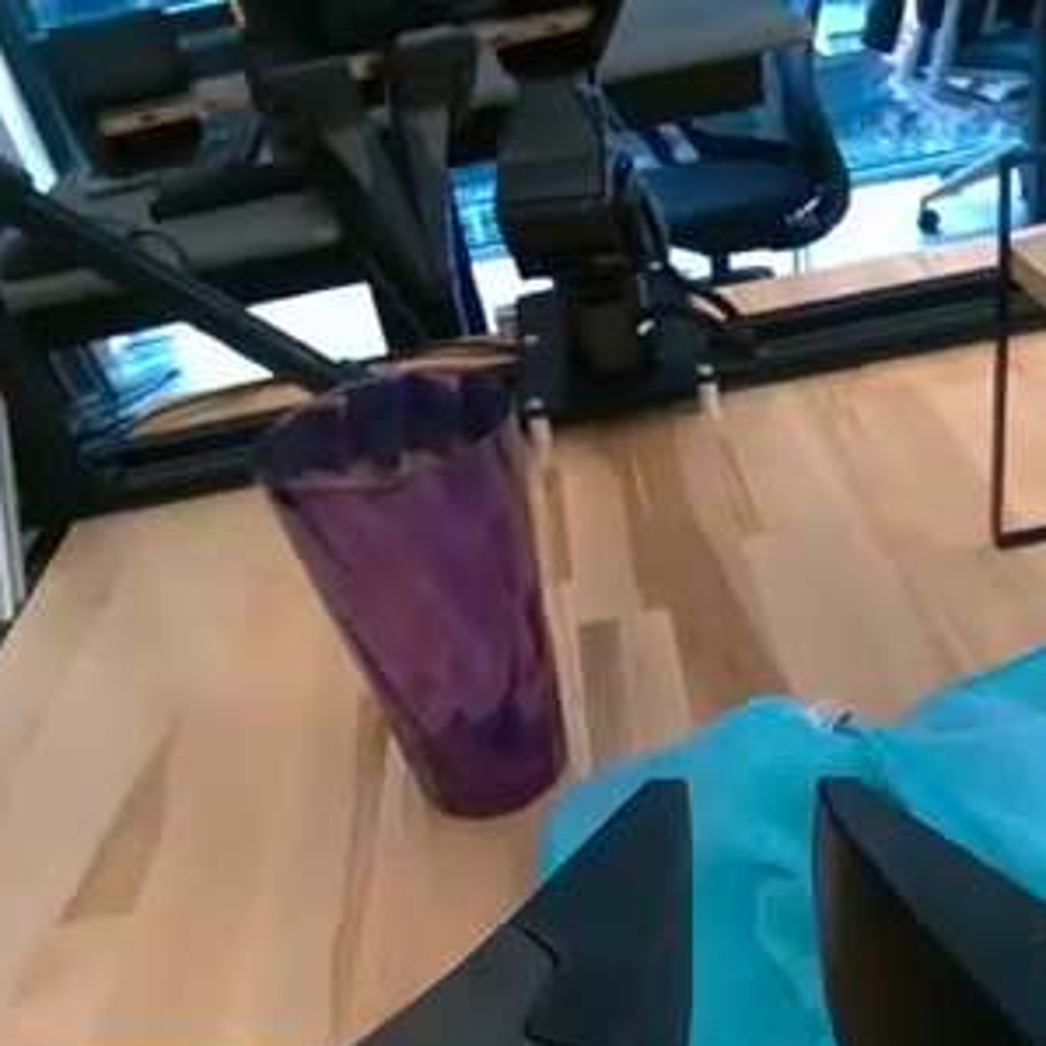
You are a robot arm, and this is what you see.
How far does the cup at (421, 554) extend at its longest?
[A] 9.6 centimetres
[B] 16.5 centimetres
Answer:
B
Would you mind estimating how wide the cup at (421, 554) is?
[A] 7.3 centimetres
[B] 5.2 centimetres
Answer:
A
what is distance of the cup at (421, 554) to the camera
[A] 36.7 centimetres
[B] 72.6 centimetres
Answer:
A
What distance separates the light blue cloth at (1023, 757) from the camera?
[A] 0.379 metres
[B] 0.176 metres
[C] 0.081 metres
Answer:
A
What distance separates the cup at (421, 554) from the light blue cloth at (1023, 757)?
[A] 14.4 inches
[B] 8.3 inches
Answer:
B
